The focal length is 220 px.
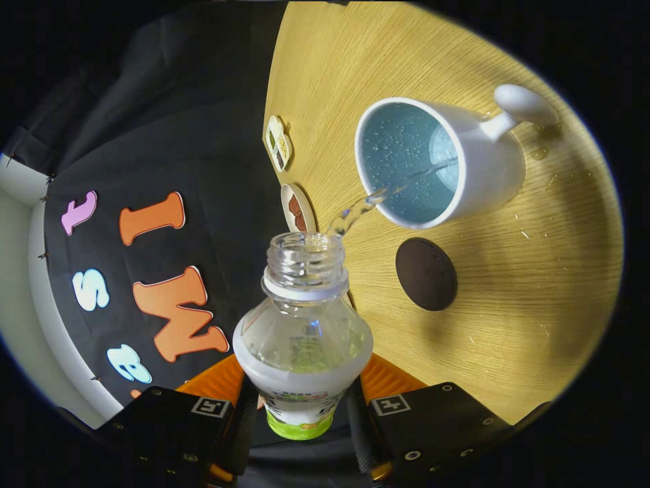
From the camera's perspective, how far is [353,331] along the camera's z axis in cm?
9.2

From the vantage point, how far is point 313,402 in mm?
82

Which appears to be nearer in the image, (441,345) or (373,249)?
(441,345)

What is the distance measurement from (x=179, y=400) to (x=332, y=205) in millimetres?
370

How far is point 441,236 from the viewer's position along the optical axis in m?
0.197

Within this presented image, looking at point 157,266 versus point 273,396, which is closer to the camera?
point 273,396

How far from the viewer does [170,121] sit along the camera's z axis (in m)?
0.644

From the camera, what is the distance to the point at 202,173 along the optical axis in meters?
0.663

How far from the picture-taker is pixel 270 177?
73.0cm

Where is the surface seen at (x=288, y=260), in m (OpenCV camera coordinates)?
(-0.013, 0.007, 0.079)

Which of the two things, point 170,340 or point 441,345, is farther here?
point 170,340

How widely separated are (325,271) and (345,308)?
2.8cm

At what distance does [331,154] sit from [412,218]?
248 mm

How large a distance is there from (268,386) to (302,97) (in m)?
0.434

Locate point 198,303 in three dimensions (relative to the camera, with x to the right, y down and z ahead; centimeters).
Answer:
(-39.7, 21.4, 59.4)

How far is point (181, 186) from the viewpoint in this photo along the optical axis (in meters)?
0.635

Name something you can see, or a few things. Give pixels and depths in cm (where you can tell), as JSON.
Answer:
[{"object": "white cup", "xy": [441, 163], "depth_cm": 15.2}, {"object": "wooden table", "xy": [539, 285]}, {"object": "dark round coaster", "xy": [426, 274], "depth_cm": 22.7}, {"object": "thin clear stream", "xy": [367, 202]}, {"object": "clear plastic bottle", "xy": [302, 338]}]

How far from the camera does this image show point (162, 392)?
5.6 cm
